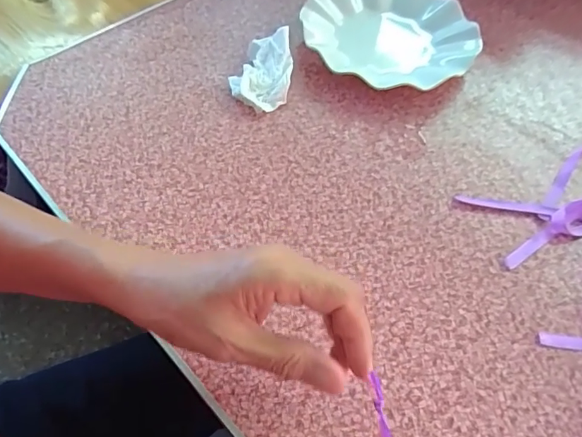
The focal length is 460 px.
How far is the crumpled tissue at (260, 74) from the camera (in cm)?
47.4
